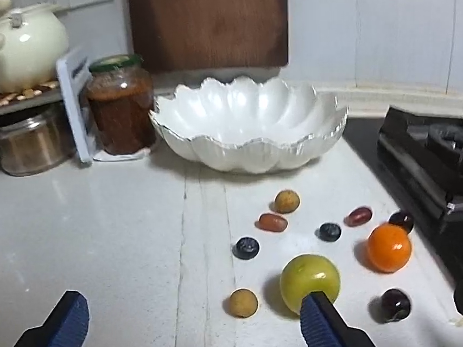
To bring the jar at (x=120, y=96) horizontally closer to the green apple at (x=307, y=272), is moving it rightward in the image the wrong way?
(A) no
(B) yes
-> A
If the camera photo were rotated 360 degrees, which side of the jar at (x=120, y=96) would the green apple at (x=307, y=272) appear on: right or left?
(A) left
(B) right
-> B
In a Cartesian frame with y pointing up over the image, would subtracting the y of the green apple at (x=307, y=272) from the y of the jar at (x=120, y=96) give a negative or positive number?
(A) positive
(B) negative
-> A
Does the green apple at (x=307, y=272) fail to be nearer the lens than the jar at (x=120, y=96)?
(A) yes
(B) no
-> B
